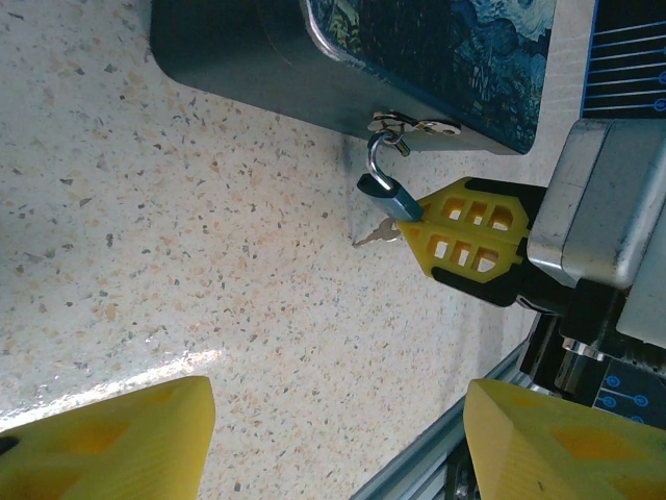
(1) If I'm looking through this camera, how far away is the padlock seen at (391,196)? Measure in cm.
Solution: Estimated at 17.5 cm.
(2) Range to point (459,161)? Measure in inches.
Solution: Depth: 12.4 in.
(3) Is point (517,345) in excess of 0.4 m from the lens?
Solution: yep
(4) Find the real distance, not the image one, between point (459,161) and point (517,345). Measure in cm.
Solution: About 30.8 cm apart.
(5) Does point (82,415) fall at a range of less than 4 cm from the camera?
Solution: nope
